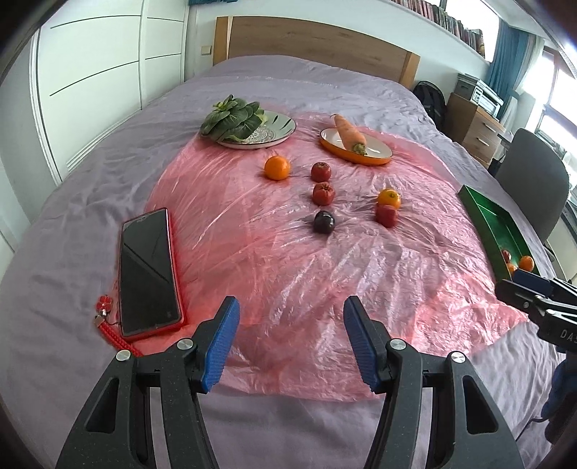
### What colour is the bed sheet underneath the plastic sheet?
Grey

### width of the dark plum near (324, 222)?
2.7 centimeters

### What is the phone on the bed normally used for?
It is normally used for making calls, sending messages and going online.

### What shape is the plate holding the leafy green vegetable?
The plate is round.

